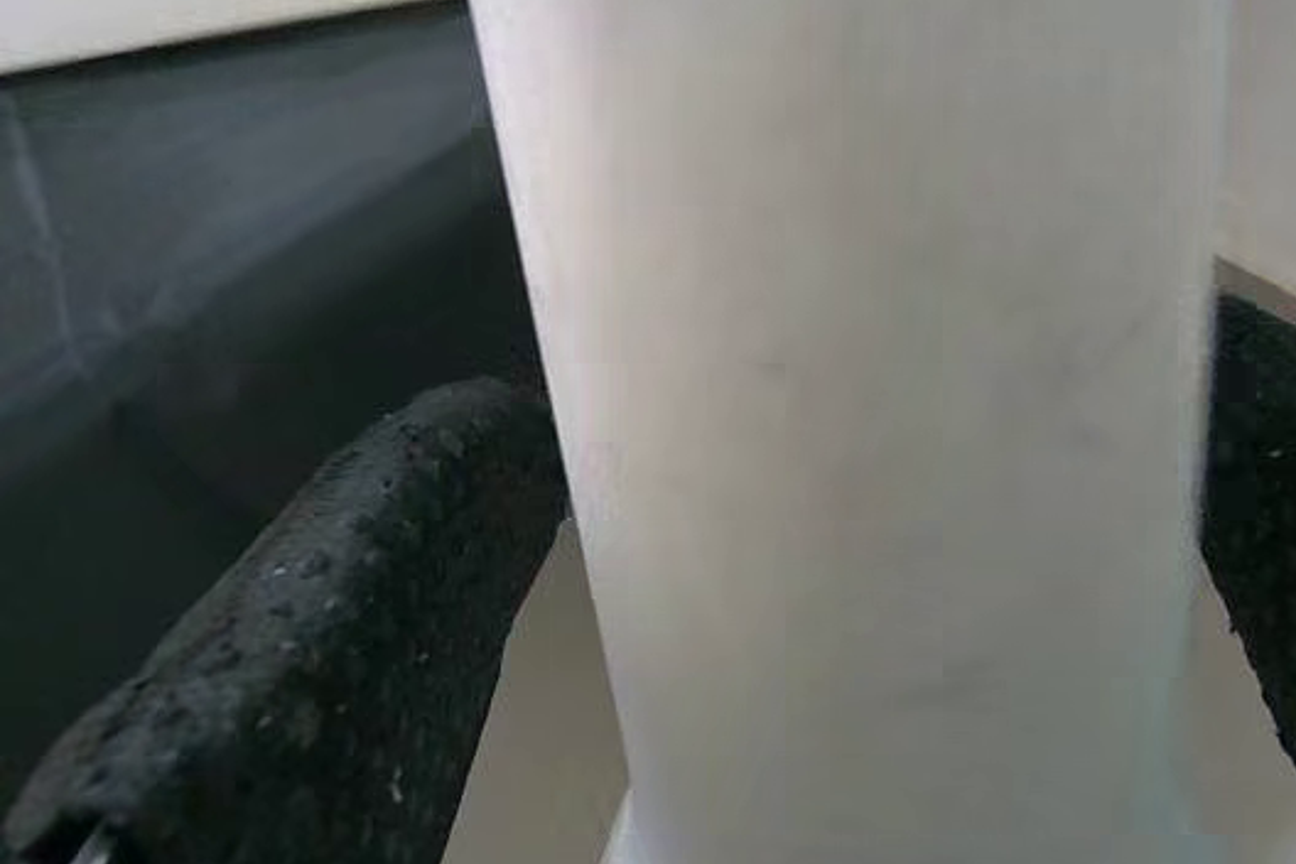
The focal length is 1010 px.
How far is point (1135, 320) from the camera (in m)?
0.063
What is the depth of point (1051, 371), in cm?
6.1
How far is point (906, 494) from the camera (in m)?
0.062
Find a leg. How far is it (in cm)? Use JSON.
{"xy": [860, 352], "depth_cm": 5.8}
